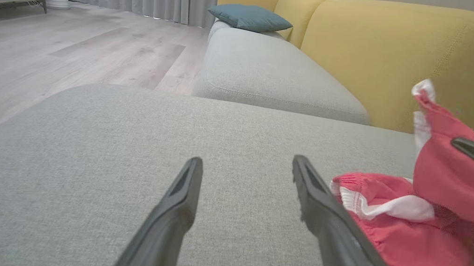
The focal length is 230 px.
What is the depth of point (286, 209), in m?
0.244
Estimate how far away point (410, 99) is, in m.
0.647
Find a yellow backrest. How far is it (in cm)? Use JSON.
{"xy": [387, 45], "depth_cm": 75.8}
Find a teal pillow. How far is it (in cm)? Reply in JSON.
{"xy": [251, 18], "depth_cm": 156.6}
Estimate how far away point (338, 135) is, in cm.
42.2
